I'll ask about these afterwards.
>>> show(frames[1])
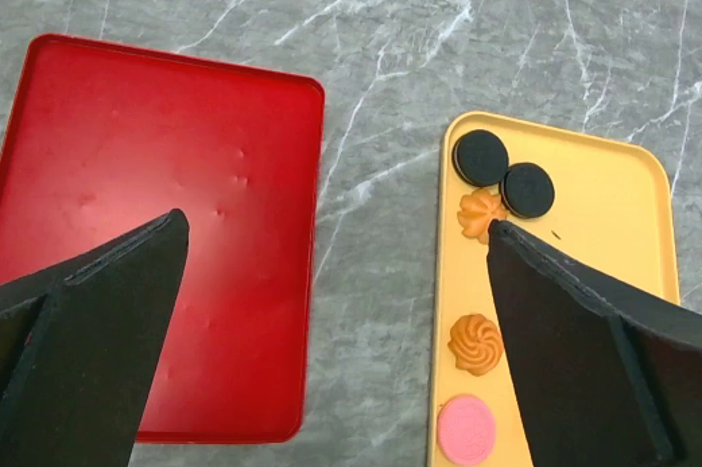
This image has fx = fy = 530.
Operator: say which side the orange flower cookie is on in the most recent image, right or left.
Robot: Right.
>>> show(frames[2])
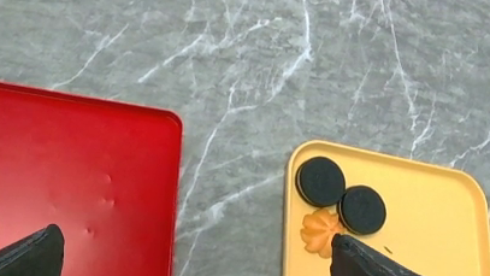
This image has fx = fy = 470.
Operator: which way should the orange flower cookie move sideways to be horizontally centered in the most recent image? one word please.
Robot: Left.
